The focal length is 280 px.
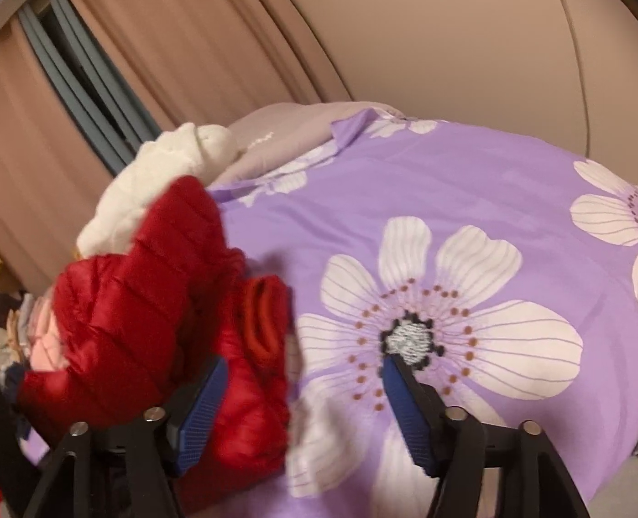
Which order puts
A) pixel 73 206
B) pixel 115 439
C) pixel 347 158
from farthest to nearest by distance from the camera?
1. pixel 73 206
2. pixel 347 158
3. pixel 115 439

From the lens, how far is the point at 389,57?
86.4 centimetres

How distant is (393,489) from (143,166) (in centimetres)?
77.2

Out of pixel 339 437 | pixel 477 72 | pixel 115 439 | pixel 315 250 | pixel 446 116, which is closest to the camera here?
pixel 115 439

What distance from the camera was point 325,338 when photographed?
0.699ft

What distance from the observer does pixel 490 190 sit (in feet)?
0.787

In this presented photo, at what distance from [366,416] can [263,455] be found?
69 millimetres

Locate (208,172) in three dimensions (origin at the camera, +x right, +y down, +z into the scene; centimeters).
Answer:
(-26.0, -21.1, 61.2)

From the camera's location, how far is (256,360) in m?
0.190

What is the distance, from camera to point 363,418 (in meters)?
0.150

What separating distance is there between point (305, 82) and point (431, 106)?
2.253ft

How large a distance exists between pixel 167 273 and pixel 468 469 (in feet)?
0.656

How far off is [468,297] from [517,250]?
2.33 inches

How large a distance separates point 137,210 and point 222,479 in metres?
0.657

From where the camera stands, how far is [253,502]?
13.0 cm

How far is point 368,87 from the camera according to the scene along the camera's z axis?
1146 millimetres

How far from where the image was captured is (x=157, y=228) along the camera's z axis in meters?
0.184

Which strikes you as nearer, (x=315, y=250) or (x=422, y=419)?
(x=422, y=419)

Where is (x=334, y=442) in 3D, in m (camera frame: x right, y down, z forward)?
(0.011, 0.112, 0.146)

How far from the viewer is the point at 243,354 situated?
0.608 feet

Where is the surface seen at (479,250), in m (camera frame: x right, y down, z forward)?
(0.127, -0.009, 0.197)

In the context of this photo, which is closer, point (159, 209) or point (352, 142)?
point (159, 209)

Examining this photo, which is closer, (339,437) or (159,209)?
(339,437)
